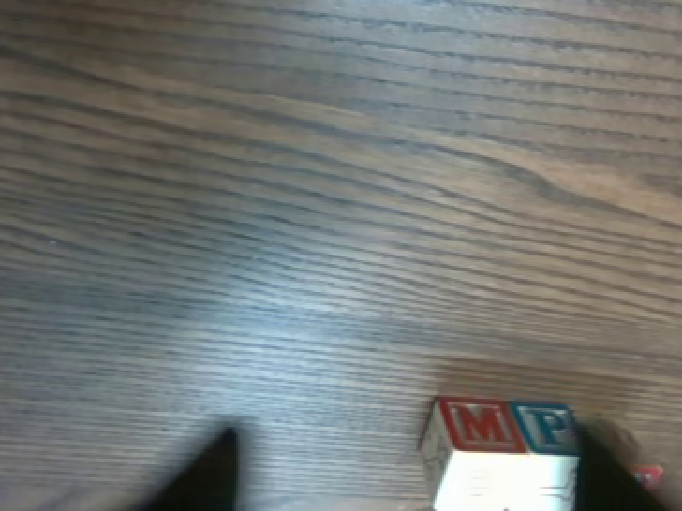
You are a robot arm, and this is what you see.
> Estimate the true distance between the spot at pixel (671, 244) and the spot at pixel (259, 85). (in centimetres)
Just about 16.2 cm.
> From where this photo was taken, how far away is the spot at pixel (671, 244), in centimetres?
Approximately 22.1 cm.
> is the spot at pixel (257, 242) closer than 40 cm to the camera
Yes
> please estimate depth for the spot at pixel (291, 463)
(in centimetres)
Approximately 25.1 cm.
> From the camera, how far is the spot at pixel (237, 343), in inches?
8.7 in or so.
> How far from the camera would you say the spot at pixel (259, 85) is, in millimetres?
Roughly 180 mm.
